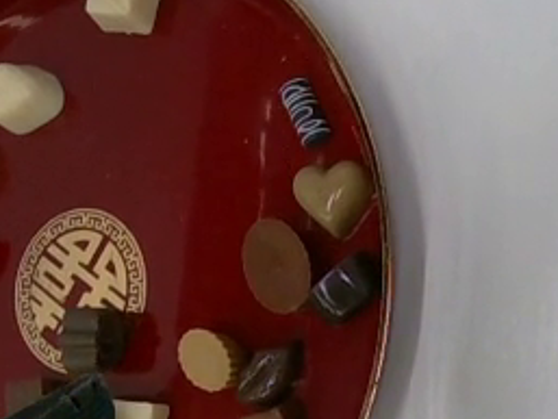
How far is the round red plate near <183, 105> beyond the point at <383, 242> as seen from the camera? Answer in a sentence.

That's about 3.1 inches.

What is the distance between the camera and the point at <44, 120>? Tell me briefly.

15.4 inches from the camera.

Of the point at <33, 53> and the chocolate near <272, 263>, which lies nearer to the camera? Answer in a sentence.

The chocolate near <272, 263> sits closer.

How far is it from the chocolate near <272, 263> over to the round red plate near <183, 105>? Tell me briefly.

Straight line: 3.5 inches.

how far is it the point at <383, 242> to the point at <487, 70>
Tell me briefly.

Looks like 2.9 inches.

